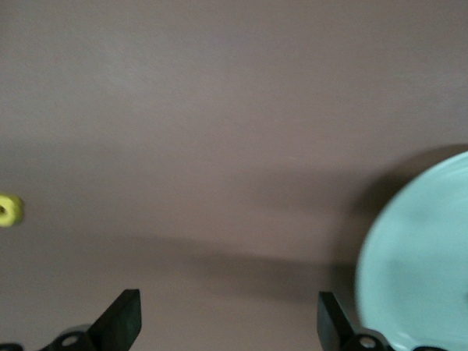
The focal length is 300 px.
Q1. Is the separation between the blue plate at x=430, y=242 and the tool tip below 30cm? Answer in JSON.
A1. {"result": true}

